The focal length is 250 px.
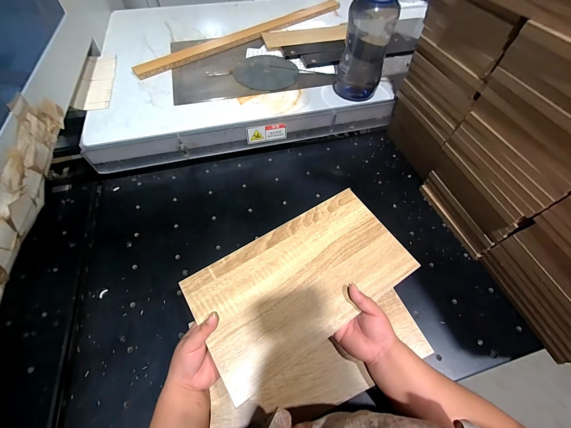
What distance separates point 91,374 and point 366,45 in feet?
2.684

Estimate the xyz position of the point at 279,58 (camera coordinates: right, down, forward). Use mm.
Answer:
(-18, -460, 743)

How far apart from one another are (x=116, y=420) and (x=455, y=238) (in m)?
0.695

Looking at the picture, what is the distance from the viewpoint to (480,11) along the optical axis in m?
0.404

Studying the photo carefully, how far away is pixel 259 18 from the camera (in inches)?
34.77

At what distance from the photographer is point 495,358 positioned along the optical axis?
425 mm

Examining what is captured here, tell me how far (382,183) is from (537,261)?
32.0cm

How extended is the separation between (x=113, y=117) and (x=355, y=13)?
580mm

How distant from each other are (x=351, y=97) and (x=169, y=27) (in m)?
0.665

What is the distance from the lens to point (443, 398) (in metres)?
0.333

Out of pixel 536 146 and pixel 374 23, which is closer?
pixel 536 146

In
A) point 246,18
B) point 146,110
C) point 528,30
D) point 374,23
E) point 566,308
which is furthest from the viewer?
point 246,18

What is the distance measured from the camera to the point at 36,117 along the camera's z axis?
43.6 centimetres

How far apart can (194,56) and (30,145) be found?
0.491 meters

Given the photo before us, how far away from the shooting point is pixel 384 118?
0.686m

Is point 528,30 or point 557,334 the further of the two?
point 557,334

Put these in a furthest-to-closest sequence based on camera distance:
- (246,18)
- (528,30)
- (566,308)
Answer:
(246,18), (566,308), (528,30)

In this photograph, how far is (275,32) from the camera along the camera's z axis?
2.644ft

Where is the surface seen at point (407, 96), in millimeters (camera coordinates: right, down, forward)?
(290, -281, 599)

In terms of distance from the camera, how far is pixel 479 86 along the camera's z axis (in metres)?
0.429

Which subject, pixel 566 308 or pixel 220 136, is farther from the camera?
pixel 220 136

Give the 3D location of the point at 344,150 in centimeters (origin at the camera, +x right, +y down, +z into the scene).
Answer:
(16.1, -17.5, 69.3)

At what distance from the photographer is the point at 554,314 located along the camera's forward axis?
400 mm
